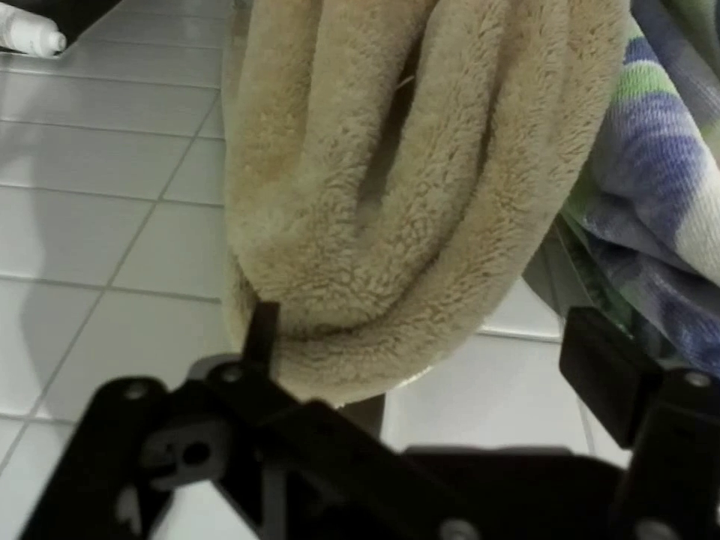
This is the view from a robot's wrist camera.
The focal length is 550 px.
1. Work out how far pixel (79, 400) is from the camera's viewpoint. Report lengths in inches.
It's about 9.0 in away.
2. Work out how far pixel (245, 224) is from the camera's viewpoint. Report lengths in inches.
It's about 7.2 in away.
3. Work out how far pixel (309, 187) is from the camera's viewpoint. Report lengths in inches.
It's about 6.9 in away.
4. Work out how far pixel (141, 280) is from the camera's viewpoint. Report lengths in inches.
It's about 10.9 in away.
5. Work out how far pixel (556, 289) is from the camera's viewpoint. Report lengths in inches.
It's about 11.5 in away.
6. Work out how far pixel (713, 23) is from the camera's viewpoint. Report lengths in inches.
It's about 9.9 in away.
